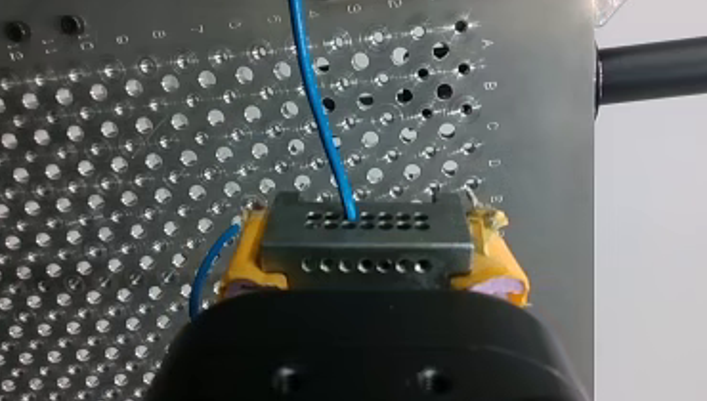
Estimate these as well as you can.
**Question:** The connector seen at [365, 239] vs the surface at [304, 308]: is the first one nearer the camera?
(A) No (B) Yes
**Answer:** A

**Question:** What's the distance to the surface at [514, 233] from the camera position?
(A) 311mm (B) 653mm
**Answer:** A

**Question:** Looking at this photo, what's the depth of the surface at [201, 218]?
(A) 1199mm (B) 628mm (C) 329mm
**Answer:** C

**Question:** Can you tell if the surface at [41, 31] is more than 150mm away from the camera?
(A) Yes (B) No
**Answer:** A

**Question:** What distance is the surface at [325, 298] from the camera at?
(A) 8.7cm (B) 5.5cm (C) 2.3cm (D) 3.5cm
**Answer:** A

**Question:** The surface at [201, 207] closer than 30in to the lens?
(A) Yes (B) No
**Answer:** A

